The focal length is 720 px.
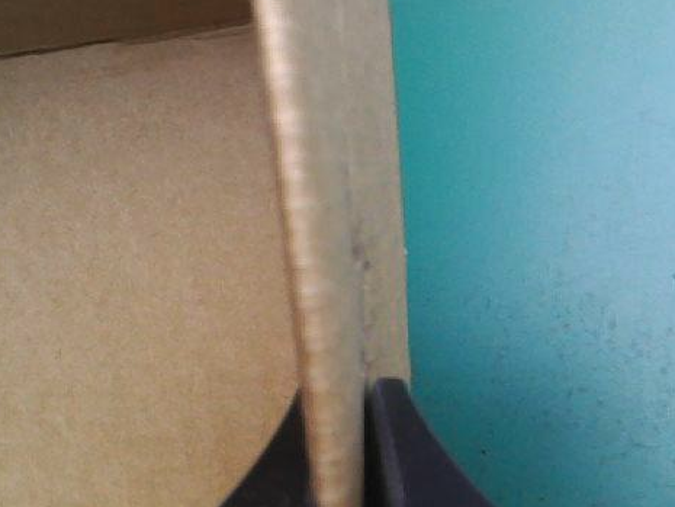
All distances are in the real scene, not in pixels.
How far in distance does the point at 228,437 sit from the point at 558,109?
267 millimetres

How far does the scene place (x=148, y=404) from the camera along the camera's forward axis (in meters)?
0.199

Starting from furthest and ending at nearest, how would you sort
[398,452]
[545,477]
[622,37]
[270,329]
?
[622,37]
[545,477]
[270,329]
[398,452]

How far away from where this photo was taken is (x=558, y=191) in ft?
1.193

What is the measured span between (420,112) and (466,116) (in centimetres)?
2.9

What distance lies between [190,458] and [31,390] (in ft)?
0.169

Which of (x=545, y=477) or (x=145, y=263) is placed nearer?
(x=145, y=263)

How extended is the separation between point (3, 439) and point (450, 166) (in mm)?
264

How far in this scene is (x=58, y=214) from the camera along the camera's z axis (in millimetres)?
200

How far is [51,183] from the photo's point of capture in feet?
0.655

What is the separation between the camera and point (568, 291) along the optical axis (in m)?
0.345

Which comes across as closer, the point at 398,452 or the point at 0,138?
the point at 398,452

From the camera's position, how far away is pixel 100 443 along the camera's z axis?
0.667 feet

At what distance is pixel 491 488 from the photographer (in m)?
0.329

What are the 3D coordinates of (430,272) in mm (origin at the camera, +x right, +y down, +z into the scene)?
(49, 10, 378)

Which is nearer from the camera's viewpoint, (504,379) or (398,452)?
(398,452)

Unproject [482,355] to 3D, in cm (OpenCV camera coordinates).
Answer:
(7.1, 5.0, 35.2)

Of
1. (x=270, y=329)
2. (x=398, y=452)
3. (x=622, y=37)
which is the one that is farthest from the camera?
(x=622, y=37)

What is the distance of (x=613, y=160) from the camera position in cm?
35.7

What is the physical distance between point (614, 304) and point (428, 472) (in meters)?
0.271

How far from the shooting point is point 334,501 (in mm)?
84

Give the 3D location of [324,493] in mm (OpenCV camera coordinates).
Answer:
(-2, 28, 85)

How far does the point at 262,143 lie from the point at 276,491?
0.116m
